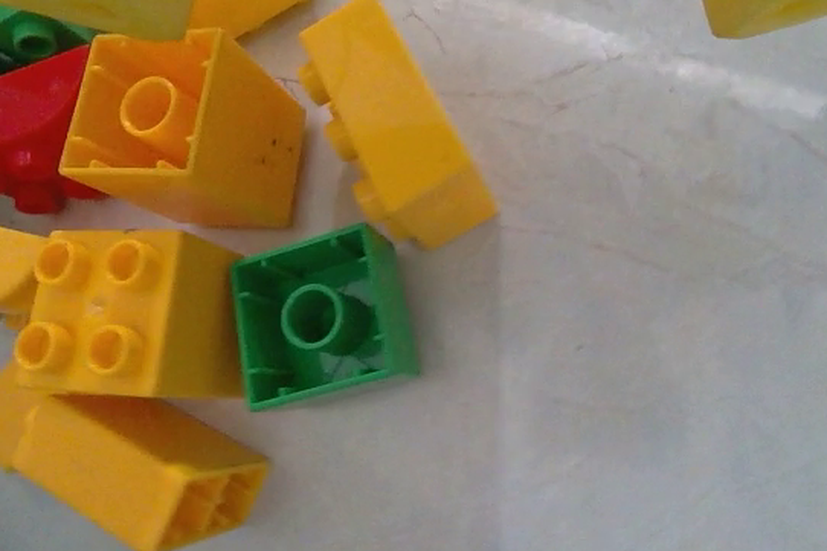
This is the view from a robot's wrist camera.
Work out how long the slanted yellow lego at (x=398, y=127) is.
55 millimeters
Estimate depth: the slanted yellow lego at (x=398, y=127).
117 millimeters
